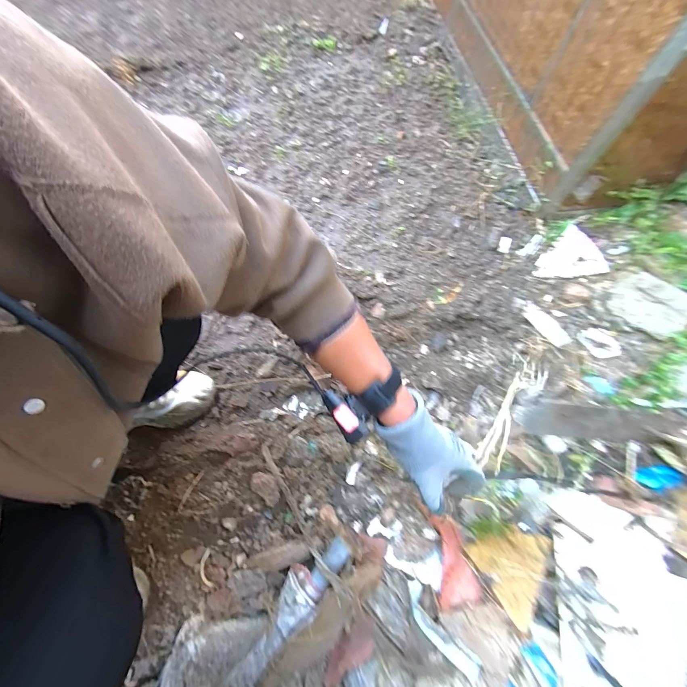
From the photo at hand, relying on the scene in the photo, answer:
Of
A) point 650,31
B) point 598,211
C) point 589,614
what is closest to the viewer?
point 589,614

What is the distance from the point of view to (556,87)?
673 mm

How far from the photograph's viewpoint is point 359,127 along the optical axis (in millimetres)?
921

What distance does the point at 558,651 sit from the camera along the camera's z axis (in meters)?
0.400

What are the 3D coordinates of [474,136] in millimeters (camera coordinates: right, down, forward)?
(366, -578, 891)

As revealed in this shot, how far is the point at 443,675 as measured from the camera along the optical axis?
0.382 m

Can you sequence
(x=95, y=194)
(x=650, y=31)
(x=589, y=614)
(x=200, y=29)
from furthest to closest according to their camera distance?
(x=200, y=29) > (x=650, y=31) > (x=589, y=614) > (x=95, y=194)

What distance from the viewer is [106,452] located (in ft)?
0.797

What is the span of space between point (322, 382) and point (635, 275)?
2.267 feet

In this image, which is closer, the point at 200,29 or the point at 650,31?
the point at 650,31

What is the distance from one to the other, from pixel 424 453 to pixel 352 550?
16.5cm

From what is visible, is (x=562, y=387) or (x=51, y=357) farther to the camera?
(x=562, y=387)

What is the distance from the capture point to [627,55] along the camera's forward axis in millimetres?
540

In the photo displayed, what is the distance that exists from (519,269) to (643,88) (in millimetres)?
337

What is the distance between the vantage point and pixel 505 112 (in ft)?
2.717

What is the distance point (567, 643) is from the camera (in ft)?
1.318

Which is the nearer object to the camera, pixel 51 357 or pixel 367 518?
pixel 51 357

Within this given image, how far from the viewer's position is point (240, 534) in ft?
1.753

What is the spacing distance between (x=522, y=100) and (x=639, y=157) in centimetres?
29.7

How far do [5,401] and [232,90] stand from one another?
1189mm

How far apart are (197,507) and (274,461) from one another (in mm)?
143

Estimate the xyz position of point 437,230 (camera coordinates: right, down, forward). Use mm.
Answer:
(231, -279, 787)

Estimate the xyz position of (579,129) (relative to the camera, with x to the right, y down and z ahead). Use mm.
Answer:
(480, -435, 648)
